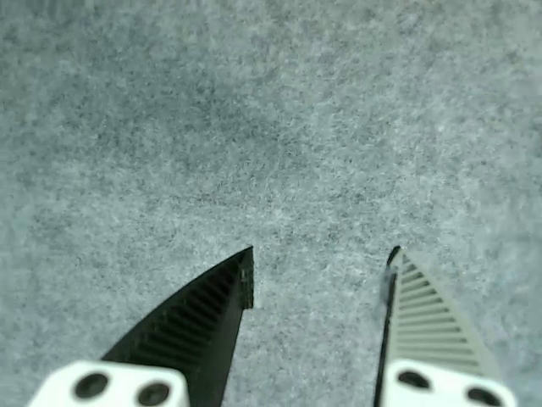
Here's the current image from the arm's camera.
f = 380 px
Operator: I want to know how far point (511, 375) is from the camera. Answer in inches. Round it.
Robot: 7
Operator: How far is point (540, 254) from me, looking through this camera, in inches? Round it.
Robot: 6
Operator: What's the camera's distance to point (199, 159), in inches? Round it.
Robot: 7
Operator: distance camera point (285, 362)
Answer in inches. Round it.
Robot: 7
Operator: does point (156, 153) sit further than 10in away from the lens
(Y/N)
Robot: N
Operator: Quick check: how far is point (285, 362) from point (199, 159), in inches? Round it.
Robot: 4
